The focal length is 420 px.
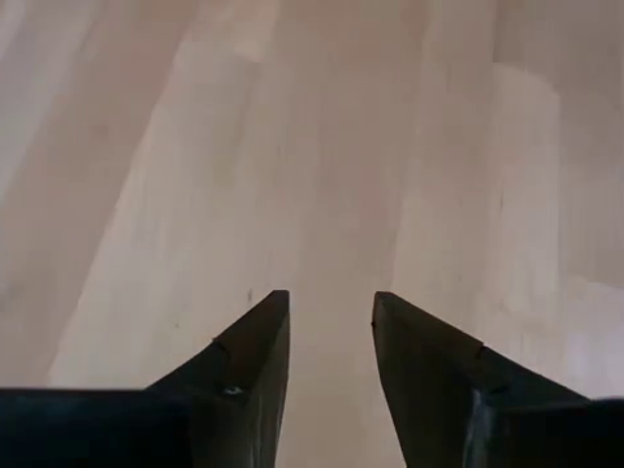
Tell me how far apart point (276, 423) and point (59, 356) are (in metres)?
0.129

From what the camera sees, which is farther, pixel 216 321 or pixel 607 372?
pixel 607 372

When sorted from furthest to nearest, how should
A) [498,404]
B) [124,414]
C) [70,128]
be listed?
[70,128] > [498,404] > [124,414]

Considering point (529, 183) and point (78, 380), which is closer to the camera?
point (78, 380)

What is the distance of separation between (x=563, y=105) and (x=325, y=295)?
7.97 inches

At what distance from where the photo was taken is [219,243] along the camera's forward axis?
0.654 feet

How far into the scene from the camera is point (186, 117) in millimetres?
215

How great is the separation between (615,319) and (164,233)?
242 mm

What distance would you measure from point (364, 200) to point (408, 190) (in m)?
0.027

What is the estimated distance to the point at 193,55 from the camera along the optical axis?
22.8 centimetres

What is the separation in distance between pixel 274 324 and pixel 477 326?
0.164 m

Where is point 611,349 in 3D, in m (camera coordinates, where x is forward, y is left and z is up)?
(0.232, -0.157, -0.061)

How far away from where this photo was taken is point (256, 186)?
0.213 m

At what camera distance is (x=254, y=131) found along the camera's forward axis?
0.222 m

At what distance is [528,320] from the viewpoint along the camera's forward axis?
226mm

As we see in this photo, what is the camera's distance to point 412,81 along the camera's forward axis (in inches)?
10.11

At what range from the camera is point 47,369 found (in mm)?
166

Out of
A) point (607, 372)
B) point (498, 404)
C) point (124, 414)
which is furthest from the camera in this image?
point (607, 372)

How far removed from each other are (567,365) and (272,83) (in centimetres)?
21.5

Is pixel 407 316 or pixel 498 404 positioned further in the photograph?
pixel 407 316

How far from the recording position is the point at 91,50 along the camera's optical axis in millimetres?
214

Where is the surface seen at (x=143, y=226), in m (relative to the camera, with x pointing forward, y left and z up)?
(0.193, 0.080, 0.003)

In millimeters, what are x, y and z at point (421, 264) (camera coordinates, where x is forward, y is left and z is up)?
(221, -56, -16)
